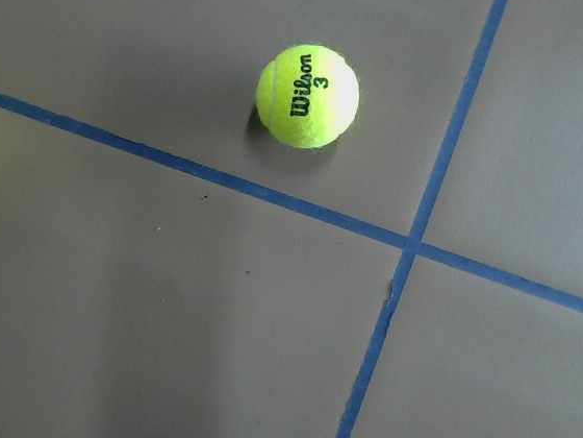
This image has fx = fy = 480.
Estimate how far from the lens the tennis ball located at <306, 88> is. (in cm) -> Seen from the camera, the tennis ball located at <306, 88> lies at a depth of 29.5 cm.
Would the tennis ball located at <306, 88> make it through a 2.9 cm-wide passage? -> No
